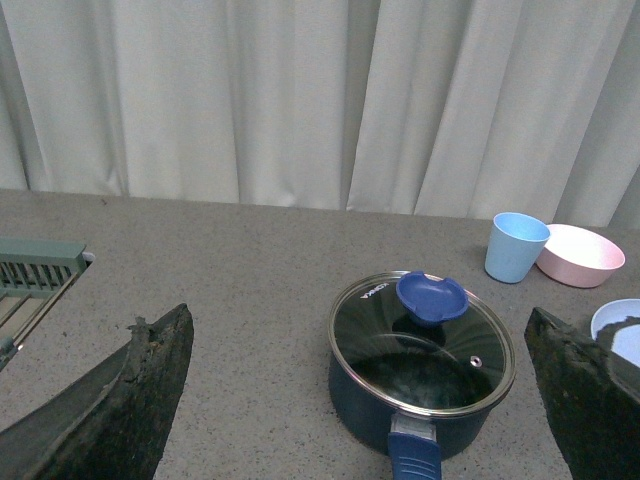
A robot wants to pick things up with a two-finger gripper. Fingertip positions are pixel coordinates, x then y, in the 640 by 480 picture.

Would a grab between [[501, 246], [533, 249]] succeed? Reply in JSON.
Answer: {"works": false, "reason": "too_narrow"}

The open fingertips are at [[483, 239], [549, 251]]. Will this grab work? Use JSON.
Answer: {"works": true}

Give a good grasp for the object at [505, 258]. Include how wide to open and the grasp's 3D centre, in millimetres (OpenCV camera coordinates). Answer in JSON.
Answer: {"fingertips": [[484, 233], [549, 254]], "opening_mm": 90, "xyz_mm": [282, -5, 572]}

